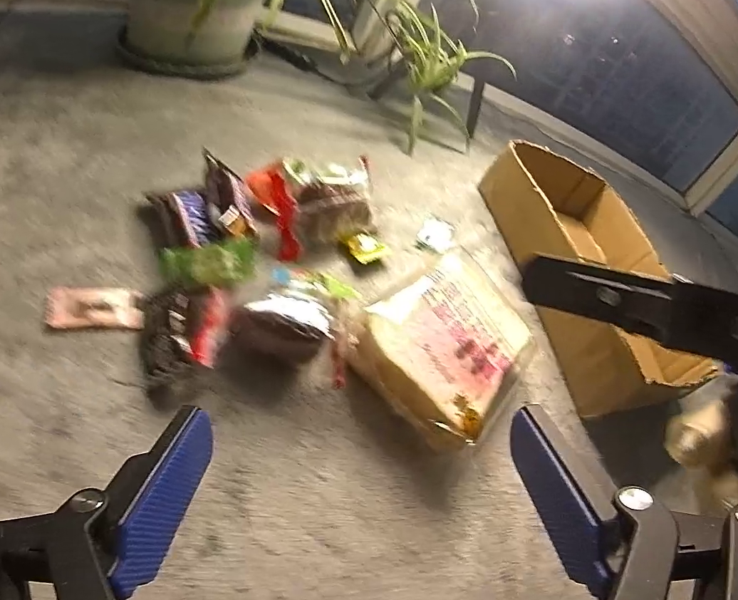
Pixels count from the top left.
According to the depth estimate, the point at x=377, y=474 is 20.5 cm from the camera.
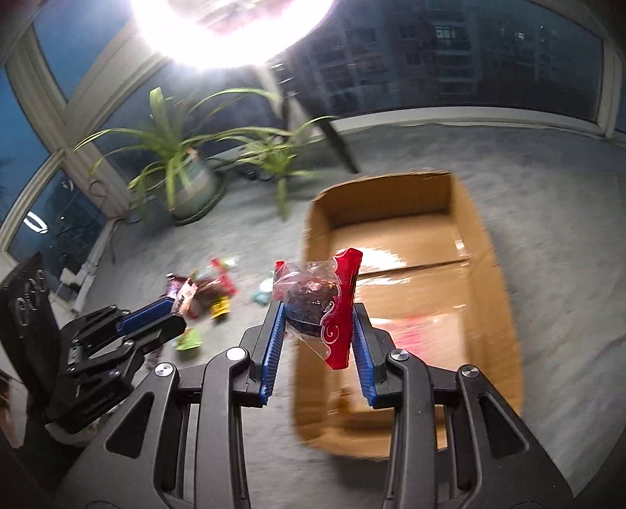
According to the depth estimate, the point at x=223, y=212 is 42.9 cm from the camera.
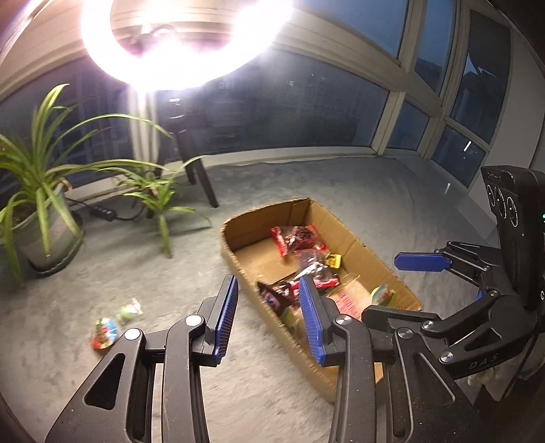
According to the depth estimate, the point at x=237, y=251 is 30.9 cm from the camera.
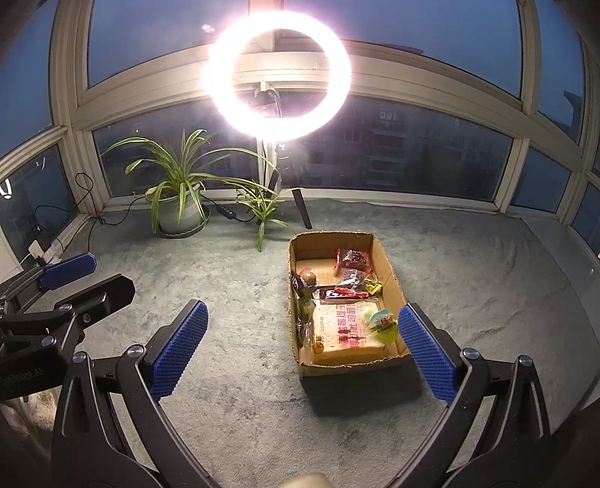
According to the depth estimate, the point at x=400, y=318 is 10.8 cm from the camera.
